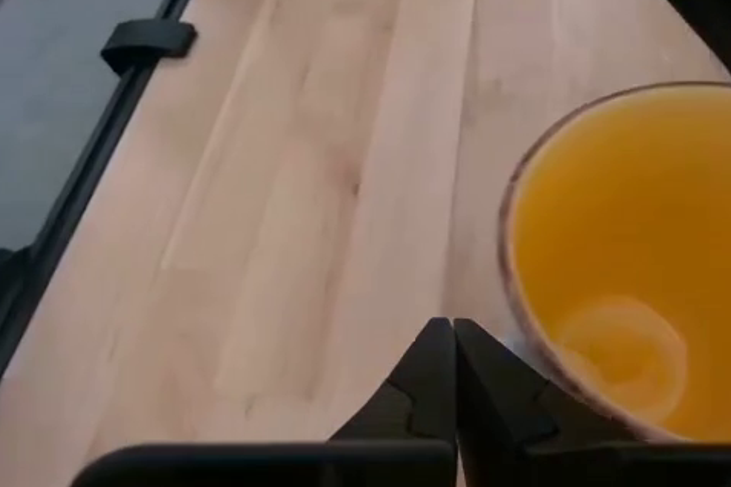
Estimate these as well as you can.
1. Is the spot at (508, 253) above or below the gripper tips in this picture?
Above
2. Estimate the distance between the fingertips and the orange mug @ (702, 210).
Approximately 7.5 cm
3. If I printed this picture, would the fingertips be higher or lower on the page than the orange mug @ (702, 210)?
Lower
